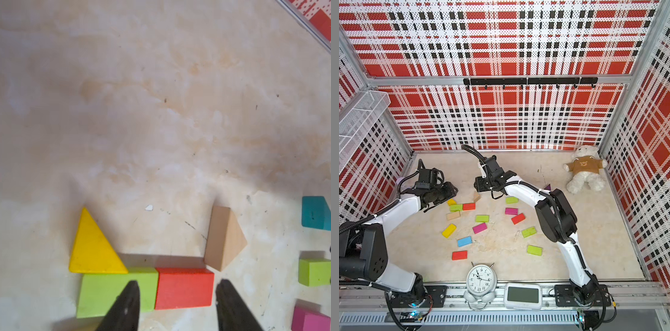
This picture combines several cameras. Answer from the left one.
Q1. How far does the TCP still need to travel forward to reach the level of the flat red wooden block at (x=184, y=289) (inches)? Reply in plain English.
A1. Along where the gripper points, the separation between its tips and the flat red wooden block at (x=184, y=289) is 2.3 inches.

